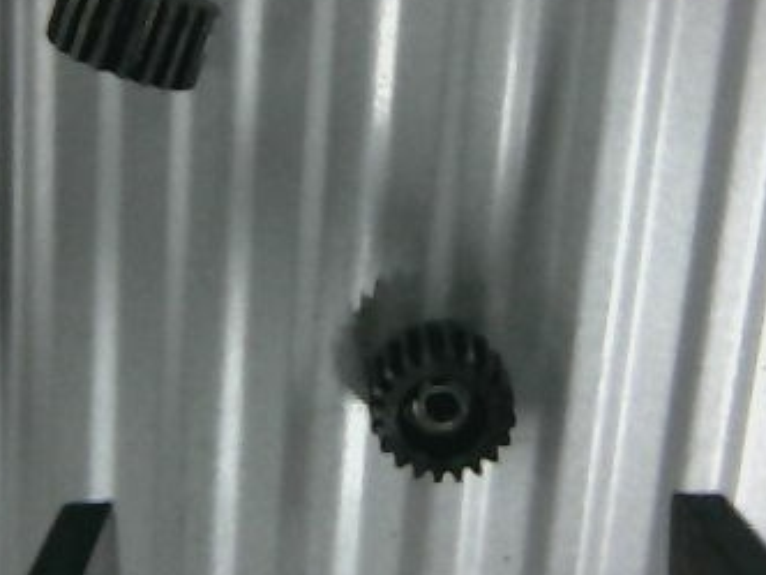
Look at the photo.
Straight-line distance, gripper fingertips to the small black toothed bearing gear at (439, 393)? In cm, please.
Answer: roughly 2.2 cm
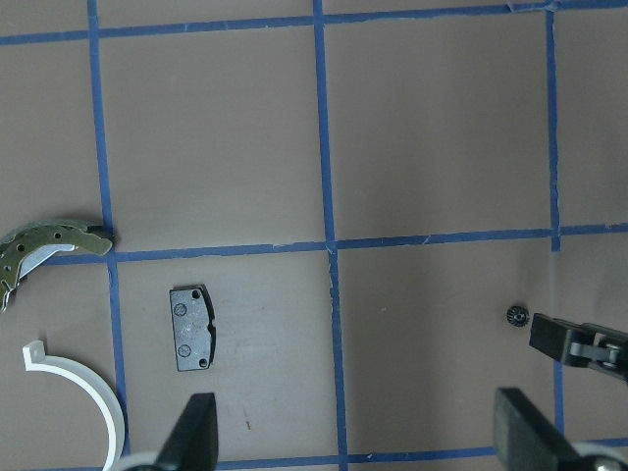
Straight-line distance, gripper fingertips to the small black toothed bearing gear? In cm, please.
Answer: roughly 39.1 cm
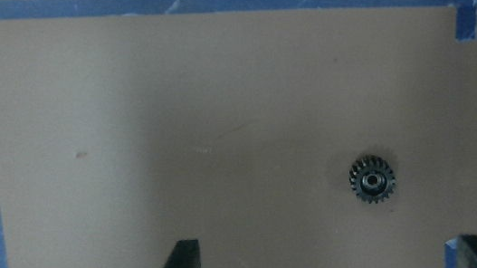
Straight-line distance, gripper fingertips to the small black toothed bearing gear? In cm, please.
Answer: roughly 6.0 cm
